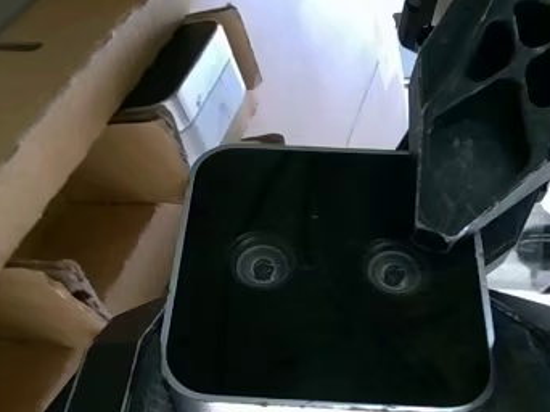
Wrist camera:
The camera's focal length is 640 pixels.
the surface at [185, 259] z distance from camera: 3.6 inches.
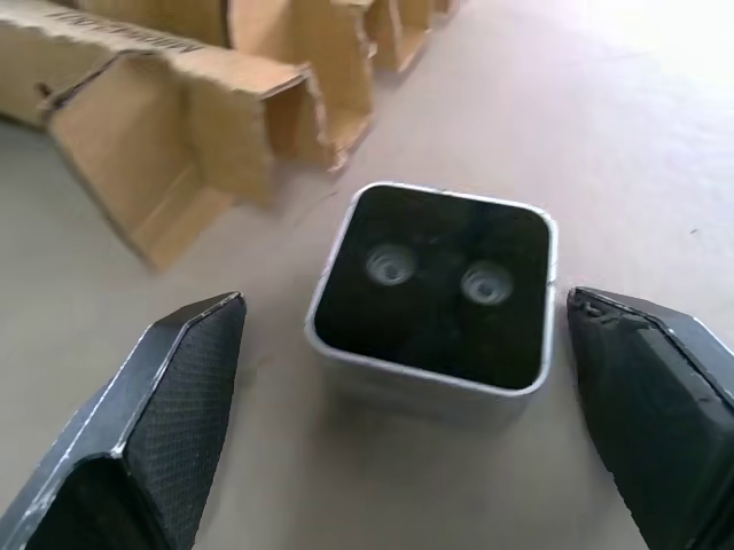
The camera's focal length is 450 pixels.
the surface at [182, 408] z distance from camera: 2.6 inches.
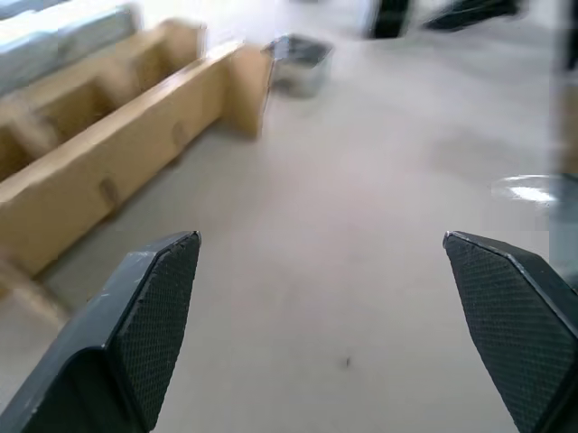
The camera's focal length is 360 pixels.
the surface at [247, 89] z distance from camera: 7.7 inches.
